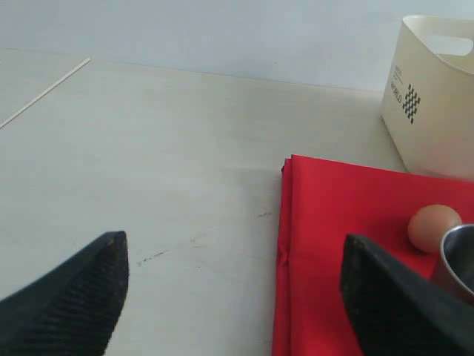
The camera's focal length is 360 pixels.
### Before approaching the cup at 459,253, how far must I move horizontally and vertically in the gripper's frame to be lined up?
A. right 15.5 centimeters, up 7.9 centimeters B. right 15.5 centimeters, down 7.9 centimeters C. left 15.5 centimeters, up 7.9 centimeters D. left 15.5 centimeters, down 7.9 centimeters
B. right 15.5 centimeters, down 7.9 centimeters

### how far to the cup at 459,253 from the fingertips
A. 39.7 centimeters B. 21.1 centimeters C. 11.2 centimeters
B. 21.1 centimeters

